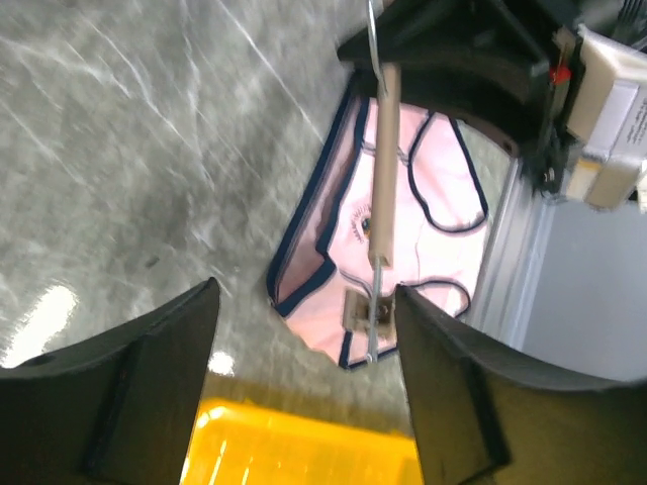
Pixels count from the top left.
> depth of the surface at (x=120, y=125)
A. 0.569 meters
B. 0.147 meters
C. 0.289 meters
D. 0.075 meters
C. 0.289 meters
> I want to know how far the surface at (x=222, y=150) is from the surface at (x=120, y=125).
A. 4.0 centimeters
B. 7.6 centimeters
B. 7.6 centimeters
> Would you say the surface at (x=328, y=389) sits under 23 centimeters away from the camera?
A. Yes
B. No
B. No
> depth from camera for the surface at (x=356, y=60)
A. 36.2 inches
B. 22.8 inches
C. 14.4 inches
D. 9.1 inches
D. 9.1 inches
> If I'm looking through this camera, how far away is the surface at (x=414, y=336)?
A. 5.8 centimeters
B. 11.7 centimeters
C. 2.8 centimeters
B. 11.7 centimeters
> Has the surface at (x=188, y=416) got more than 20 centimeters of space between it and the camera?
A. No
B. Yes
A. No
